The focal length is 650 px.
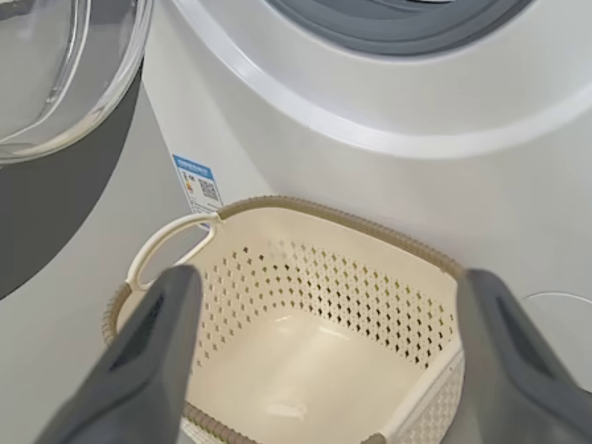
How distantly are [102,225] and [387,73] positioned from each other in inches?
19.81

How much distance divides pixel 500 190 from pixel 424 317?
0.139 metres

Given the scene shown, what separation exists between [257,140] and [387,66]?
0.170m

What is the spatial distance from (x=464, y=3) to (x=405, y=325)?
0.929ft

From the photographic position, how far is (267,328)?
65.8 cm

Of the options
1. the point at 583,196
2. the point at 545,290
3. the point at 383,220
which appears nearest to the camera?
the point at 583,196

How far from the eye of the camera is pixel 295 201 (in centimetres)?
60.3

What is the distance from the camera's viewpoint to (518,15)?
0.385 meters

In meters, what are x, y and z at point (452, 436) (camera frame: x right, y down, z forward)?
(0.124, 0.169, 0.523)

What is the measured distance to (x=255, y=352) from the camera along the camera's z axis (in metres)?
0.641

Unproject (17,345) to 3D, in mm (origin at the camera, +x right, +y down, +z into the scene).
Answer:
(-298, 132, 709)

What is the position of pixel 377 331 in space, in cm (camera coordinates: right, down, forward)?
(7.5, 9.9, 60.5)

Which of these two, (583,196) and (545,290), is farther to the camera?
(545,290)

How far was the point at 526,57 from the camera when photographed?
1.296 feet

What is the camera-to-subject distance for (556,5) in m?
0.363

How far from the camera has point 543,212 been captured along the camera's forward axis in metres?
0.433

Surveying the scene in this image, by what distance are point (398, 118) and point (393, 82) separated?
3.0 centimetres

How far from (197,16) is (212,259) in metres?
0.220

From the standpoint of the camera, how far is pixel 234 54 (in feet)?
1.827

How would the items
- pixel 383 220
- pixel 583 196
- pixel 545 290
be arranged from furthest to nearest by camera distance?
pixel 383 220 → pixel 545 290 → pixel 583 196

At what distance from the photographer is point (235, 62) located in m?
0.558
